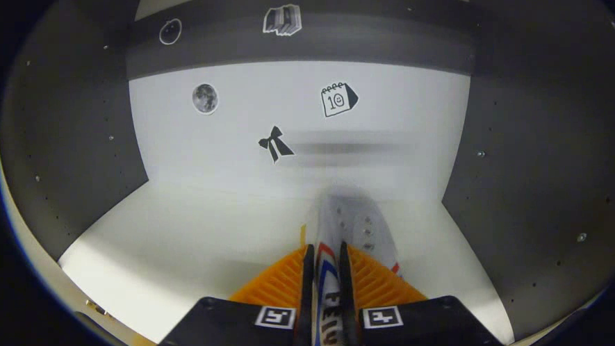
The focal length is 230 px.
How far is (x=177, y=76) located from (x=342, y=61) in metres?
0.211

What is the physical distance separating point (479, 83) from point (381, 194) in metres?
0.204

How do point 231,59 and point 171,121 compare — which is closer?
point 231,59

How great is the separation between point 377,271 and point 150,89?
356mm

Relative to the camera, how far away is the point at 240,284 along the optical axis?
177 millimetres

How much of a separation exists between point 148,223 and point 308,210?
0.227 m

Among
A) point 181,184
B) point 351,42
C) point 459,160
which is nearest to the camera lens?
point 351,42

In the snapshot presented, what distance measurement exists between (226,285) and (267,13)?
1.039 feet

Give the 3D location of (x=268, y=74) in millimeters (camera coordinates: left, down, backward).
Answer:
(45, -121, -220)

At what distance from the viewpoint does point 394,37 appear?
0.595 feet

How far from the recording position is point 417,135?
0.236 meters

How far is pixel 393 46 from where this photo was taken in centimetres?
18.7

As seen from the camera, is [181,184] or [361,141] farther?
[181,184]

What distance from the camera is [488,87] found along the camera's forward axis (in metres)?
0.157

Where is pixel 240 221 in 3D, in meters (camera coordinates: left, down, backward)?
(0.085, 0.070, -0.268)

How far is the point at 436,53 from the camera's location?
18.1cm

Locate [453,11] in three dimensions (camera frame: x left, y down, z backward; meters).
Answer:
(-0.164, -0.209, -0.145)

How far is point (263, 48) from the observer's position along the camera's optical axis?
8.06 inches

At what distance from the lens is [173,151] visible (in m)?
0.287

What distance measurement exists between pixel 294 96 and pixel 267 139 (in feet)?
0.216

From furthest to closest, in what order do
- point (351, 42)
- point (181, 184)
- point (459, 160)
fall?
point (181, 184) > point (459, 160) > point (351, 42)

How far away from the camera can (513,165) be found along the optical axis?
5.14 inches
